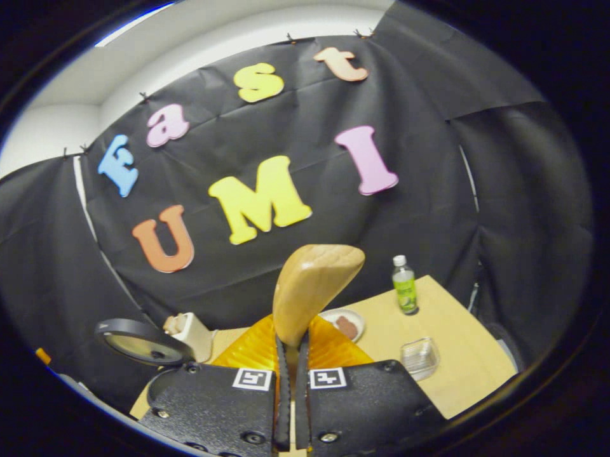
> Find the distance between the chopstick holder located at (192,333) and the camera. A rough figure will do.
55 cm
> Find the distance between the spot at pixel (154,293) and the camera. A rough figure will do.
76 cm
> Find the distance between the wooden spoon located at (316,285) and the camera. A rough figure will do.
9 cm
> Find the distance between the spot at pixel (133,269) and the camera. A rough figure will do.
72 cm
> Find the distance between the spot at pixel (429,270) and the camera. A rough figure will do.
79 cm
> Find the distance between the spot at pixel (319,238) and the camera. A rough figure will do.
79 cm
